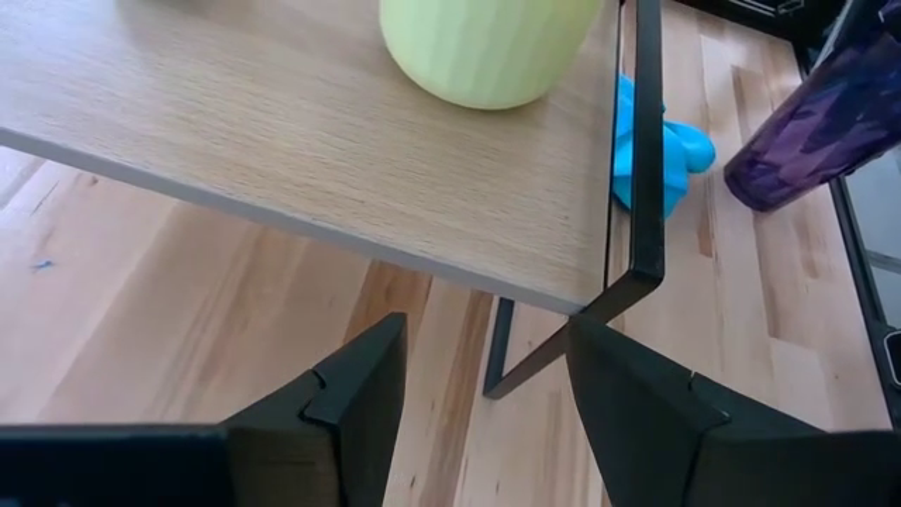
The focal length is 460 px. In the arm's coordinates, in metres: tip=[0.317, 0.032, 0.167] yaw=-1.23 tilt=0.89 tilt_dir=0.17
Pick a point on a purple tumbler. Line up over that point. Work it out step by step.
Purple tumbler: pixel (831, 128)
Spot straight below the gripper: (410, 444)
Offset right in the image ~ 0.295 m
Offset up in the image ~ 0.213 m
Image right, in the arm's axes = (cos(yaw), sin(yaw)) = (cos(-1.23), sin(-1.23)) = (0.334, -0.942)
Image up, in the arm's axes = (-sin(yaw), cos(yaw)) = (0.942, 0.334)
Move = offset right * image right + offset up * image up = 0.295 * (0.334, -0.942) + 0.213 * (0.942, 0.334) = (0.299, -0.207) m
New position = tip + move = (0.317, 0.032) + (0.299, -0.207) = (0.616, -0.175) m
Distance to move = sqrt(0.299**2 + (-0.207)**2) = 0.364 m
Already lined up (within 0.02 m)? 0.364 >= 0.02, so no
